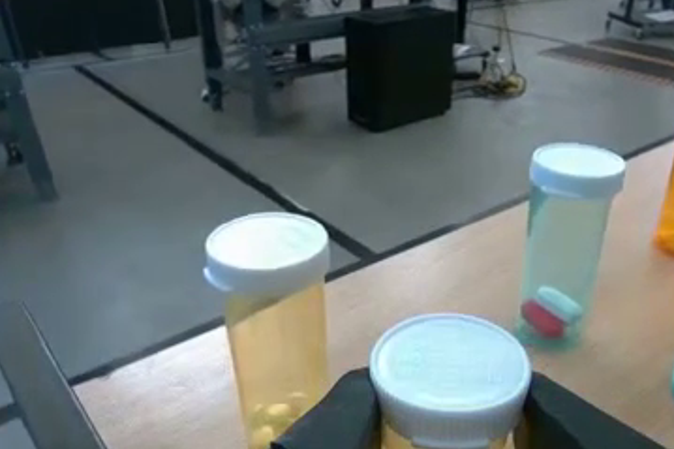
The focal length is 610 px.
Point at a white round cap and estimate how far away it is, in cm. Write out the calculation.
Location: (267, 247)
Endpoints: (207, 254), (329, 254)
Apparent size = 329 − 207 = 122 px
Physical size ≈ 2.5 cm
Distance = focal length × physical size ÷ apparent size = 610 × 2.5 ÷ 122 = 12.5 cm
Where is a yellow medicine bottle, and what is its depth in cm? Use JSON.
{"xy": [449, 369], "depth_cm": 10.1}
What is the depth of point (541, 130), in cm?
338.6
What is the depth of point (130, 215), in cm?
246.4
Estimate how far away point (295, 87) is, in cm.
399.7
